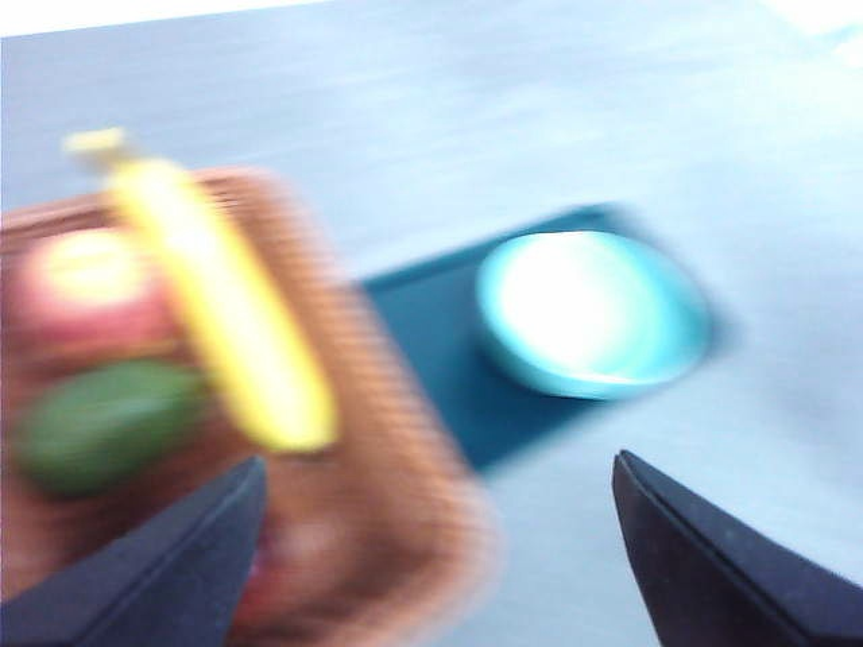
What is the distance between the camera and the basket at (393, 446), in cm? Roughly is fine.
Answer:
That's 31 centimeters.
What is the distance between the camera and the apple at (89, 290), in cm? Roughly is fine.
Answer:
That's 30 centimeters.
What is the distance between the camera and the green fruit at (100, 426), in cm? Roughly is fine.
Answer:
That's 28 centimeters.
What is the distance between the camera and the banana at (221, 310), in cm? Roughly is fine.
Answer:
That's 33 centimeters.
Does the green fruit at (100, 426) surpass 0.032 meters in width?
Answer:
yep
